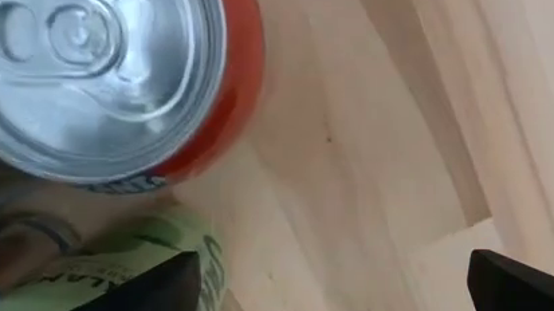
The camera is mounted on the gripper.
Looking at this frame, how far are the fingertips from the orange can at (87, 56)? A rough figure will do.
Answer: The gap is 3in.
